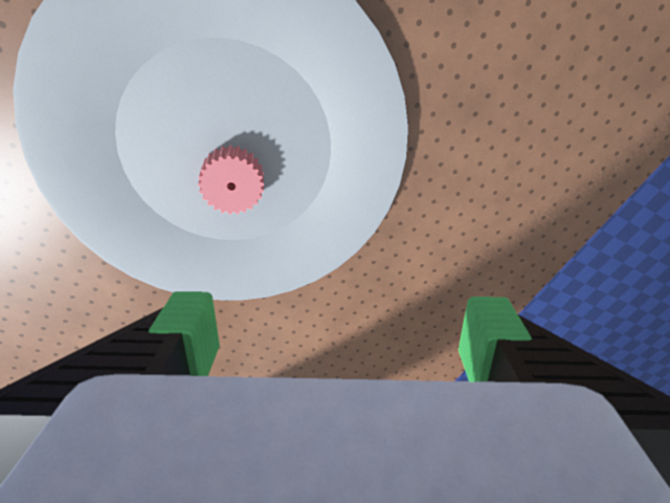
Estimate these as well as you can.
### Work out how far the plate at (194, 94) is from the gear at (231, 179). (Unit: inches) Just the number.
2.4

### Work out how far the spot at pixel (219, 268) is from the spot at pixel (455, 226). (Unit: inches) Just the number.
8.5

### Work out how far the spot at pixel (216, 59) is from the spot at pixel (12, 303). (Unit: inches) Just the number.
11.0

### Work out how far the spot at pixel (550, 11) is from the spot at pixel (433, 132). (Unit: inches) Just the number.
4.4

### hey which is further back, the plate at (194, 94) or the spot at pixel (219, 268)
spot at pixel (219, 268)

